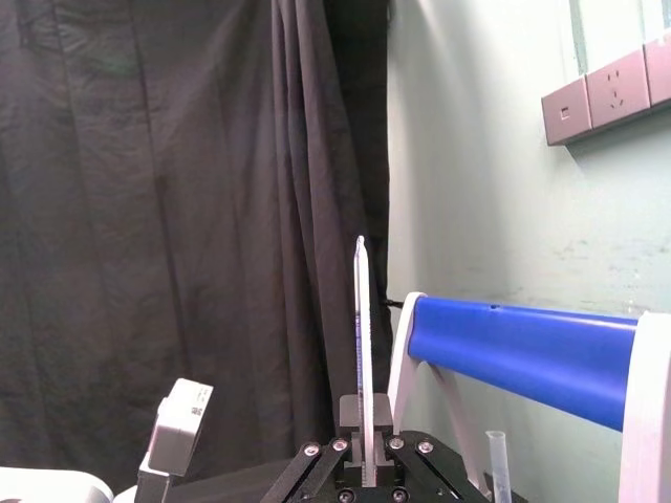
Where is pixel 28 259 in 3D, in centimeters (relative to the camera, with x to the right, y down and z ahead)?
(-80.6, 0.3, 106.1)

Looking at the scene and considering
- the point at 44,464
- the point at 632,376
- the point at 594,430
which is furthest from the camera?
the point at 44,464

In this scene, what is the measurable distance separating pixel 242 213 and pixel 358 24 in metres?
0.62

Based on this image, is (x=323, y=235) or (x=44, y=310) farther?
(x=44, y=310)

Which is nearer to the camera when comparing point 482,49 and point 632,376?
point 632,376

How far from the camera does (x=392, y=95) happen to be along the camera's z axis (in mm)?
1255

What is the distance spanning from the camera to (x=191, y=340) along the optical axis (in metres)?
1.12

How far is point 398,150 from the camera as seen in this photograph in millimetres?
1251

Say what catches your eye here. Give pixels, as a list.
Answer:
- thermometer (362, 335)

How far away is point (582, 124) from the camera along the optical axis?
2.095 feet

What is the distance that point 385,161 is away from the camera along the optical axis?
119.0cm

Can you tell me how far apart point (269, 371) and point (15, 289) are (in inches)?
27.17

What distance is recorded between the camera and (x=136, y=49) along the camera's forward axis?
1103 mm

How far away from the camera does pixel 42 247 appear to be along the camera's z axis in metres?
1.06

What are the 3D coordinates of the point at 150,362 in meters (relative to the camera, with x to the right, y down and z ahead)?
(-0.507, 0.279, 1.102)

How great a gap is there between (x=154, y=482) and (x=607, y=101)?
28.06 inches

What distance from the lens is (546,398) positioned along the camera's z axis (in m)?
0.30

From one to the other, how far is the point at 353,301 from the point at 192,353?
0.52 metres
